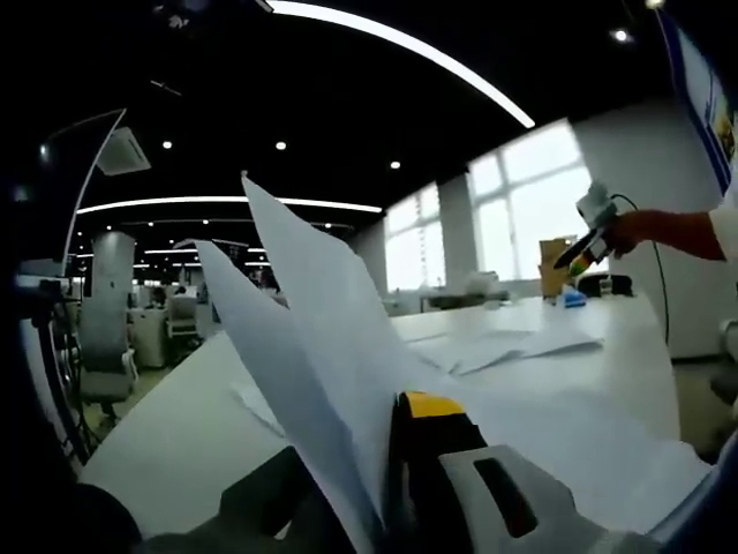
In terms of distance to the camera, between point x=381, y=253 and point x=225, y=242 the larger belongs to point x=381, y=253.
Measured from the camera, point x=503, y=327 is 2.2 feet away.
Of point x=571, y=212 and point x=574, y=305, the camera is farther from point x=571, y=212.
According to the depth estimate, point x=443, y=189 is 11.9 feet from the camera.
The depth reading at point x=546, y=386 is 0.7 feet.
